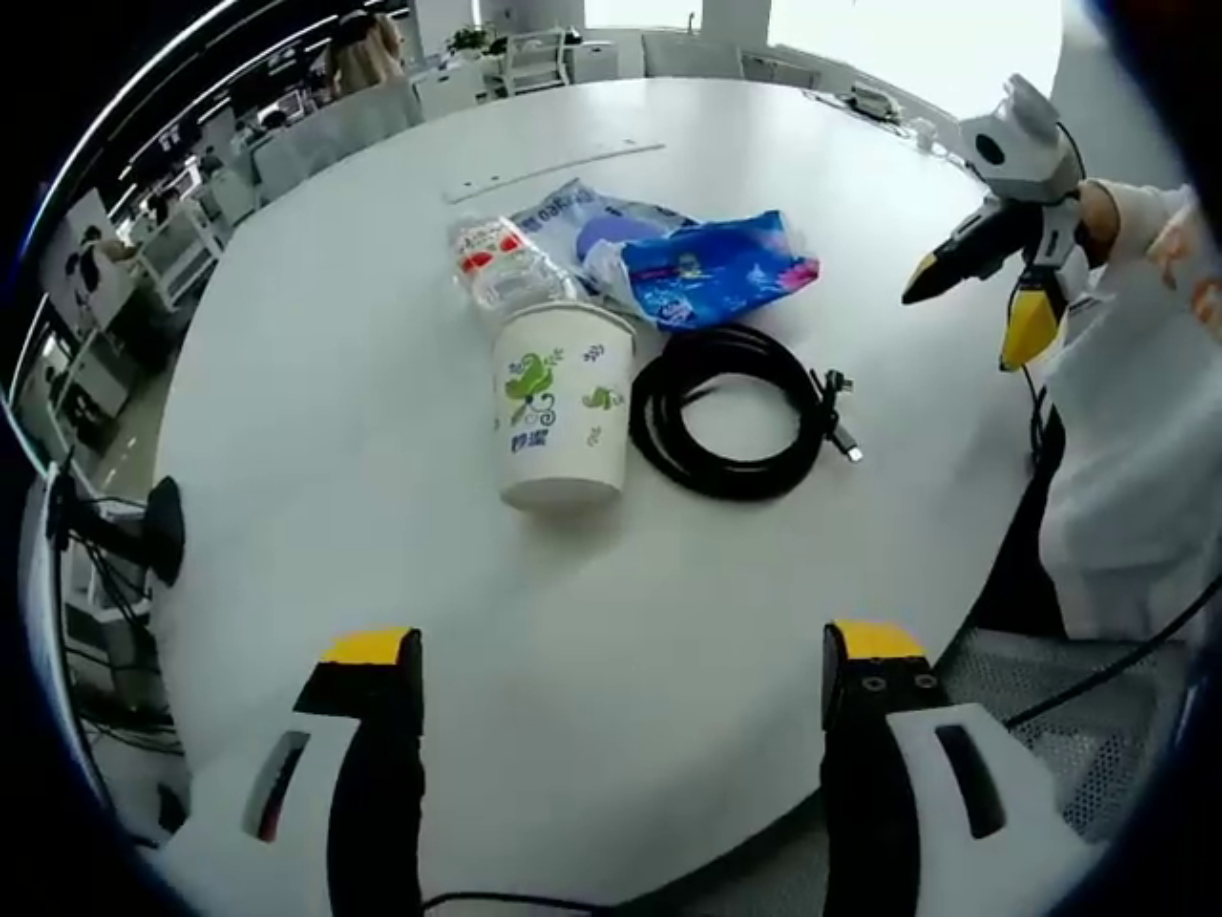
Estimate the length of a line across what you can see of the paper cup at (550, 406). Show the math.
Real size ≈ 5.5 cm
Edge pixels: (497, 406), (627, 406)
Size in the image = 627 - 497 = 130 px
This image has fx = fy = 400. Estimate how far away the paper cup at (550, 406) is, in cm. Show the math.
Distance from the camera = focal length · real size / size in the image = 400 · 5.5 / 130 = 16.9 cm
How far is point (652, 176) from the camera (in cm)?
37.2
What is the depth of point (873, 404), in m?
0.229
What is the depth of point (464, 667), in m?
0.160
